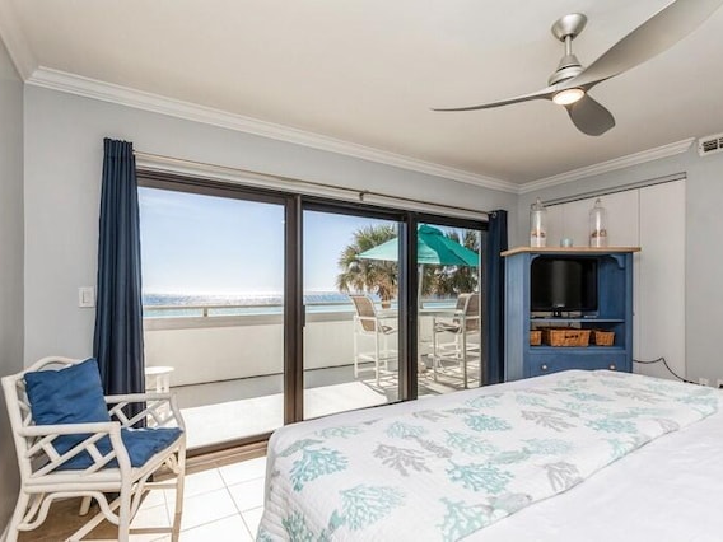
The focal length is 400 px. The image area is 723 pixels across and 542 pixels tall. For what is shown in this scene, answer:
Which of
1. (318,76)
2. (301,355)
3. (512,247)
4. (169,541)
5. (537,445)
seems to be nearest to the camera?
(537,445)

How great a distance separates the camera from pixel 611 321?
341cm

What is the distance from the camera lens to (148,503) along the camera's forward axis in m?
2.20

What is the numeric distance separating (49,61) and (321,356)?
2.57 meters

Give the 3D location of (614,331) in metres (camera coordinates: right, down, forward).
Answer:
(2.22, 0.53, 3.50)

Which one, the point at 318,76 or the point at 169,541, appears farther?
the point at 318,76

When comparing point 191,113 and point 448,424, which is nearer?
point 448,424

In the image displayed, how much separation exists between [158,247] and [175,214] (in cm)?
25

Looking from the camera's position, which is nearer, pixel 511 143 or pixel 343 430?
pixel 343 430

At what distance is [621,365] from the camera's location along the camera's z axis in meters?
3.35

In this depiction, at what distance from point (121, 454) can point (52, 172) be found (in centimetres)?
163

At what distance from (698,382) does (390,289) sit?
8.31 ft

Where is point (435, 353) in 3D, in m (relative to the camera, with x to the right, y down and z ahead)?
(0.75, 0.83, 4.04)

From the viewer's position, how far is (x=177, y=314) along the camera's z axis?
2801mm

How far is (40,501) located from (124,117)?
2.05 m

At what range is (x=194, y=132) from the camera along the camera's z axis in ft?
8.76

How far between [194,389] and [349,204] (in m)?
1.90

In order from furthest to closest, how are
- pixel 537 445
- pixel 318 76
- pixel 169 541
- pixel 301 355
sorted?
pixel 301 355, pixel 318 76, pixel 169 541, pixel 537 445

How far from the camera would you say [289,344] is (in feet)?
10.0

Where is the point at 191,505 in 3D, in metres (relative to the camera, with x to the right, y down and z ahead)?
(-0.92, 1.28, 2.18)

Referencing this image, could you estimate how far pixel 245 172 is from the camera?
2.82 m

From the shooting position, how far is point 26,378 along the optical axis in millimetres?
1728

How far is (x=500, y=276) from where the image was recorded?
13.6 feet
